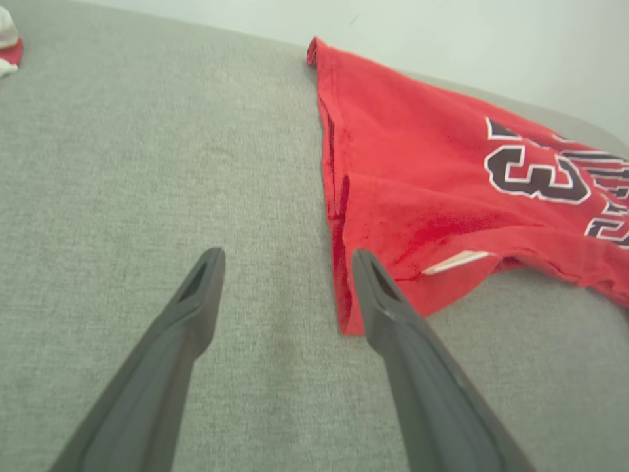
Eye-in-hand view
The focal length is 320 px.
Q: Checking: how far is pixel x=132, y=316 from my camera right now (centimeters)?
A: Roughly 12.9 cm.
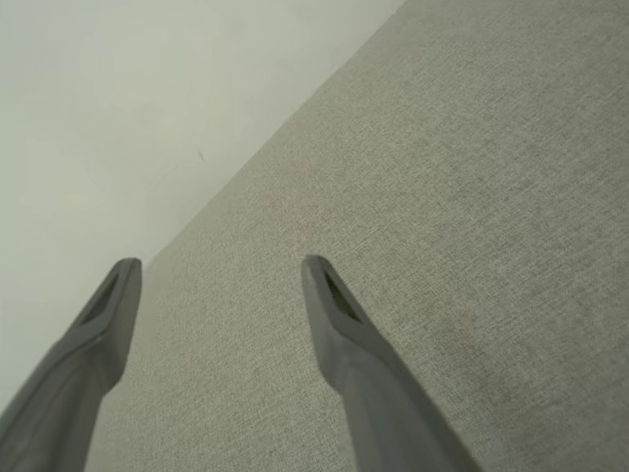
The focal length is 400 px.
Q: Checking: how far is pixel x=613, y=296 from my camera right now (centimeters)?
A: Roughly 15.4 cm.
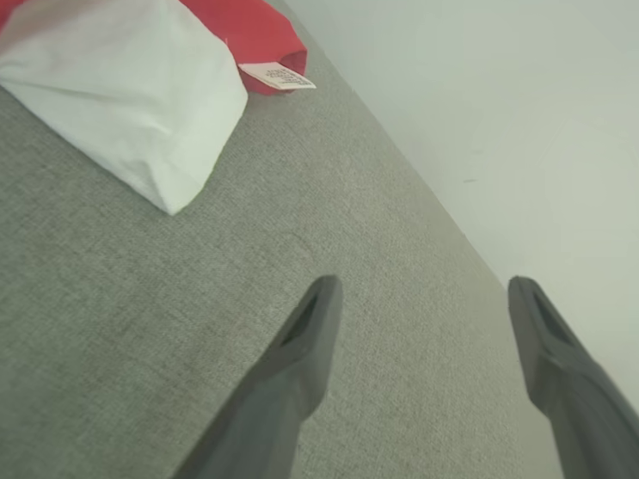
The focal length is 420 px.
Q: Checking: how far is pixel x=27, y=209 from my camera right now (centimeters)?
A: Roughly 15.4 cm.
